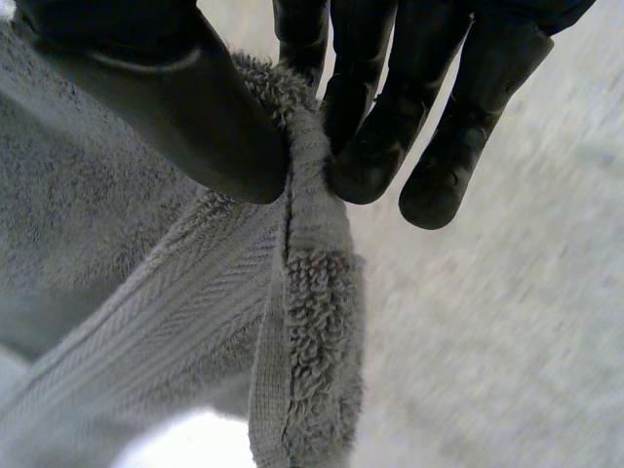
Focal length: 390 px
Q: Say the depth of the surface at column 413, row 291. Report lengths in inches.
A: 22 in
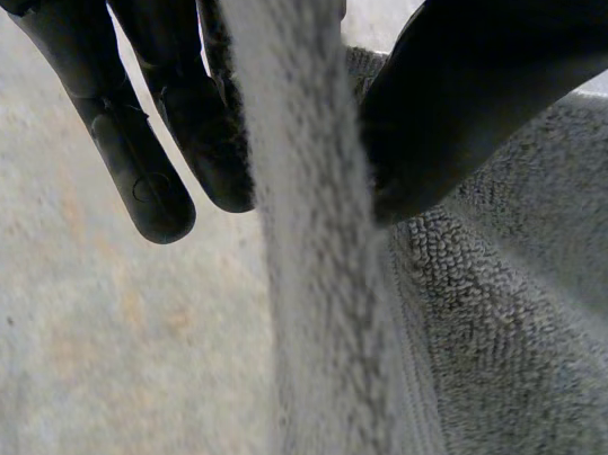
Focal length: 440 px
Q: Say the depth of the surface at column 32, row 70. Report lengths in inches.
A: 25 in
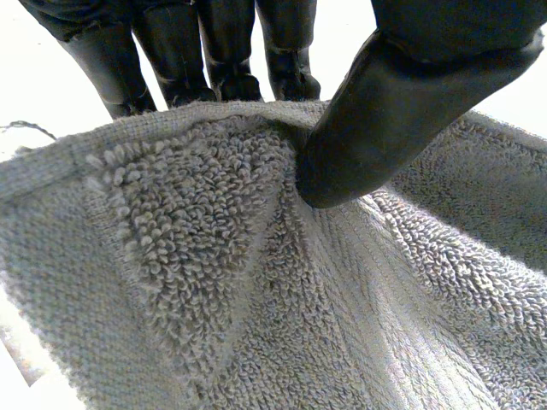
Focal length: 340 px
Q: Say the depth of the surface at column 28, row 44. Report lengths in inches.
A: 20 in
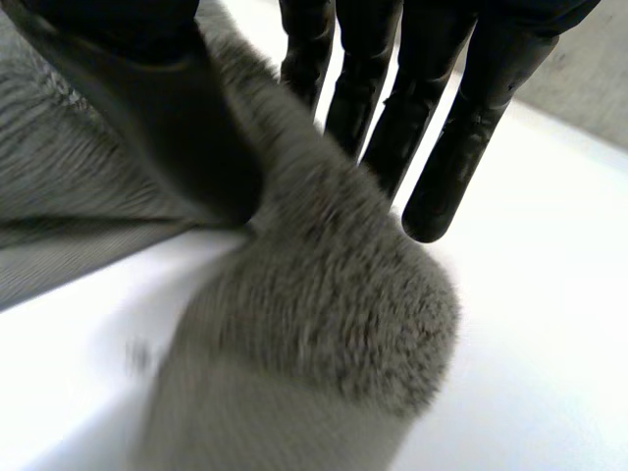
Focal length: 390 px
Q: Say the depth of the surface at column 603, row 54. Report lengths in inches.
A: 21 in
